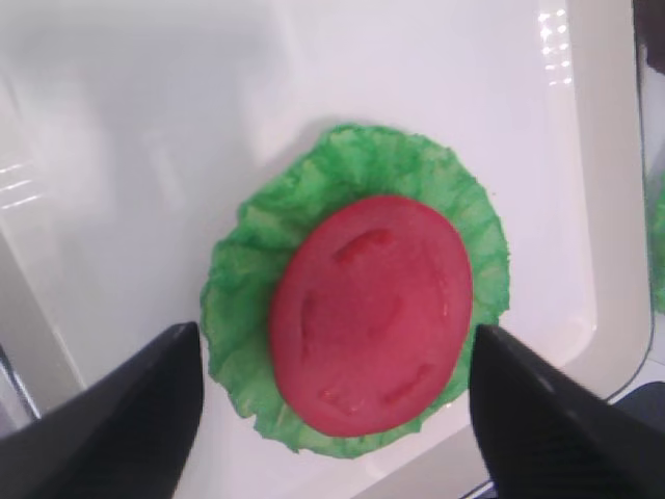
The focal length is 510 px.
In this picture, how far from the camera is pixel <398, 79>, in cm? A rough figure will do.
19
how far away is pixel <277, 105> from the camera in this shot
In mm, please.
171
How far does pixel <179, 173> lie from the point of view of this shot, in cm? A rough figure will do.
16
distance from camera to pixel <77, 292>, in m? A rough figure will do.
0.16
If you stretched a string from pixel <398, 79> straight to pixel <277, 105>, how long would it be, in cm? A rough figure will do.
5
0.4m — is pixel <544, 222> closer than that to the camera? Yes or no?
Yes
